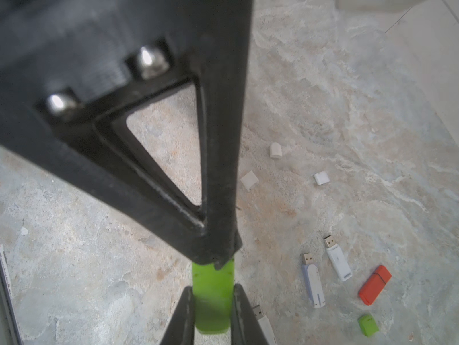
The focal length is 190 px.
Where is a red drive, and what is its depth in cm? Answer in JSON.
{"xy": [381, 276], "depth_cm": 26.1}
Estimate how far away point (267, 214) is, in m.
0.260
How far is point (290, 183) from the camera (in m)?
0.278
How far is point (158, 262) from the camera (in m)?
0.221
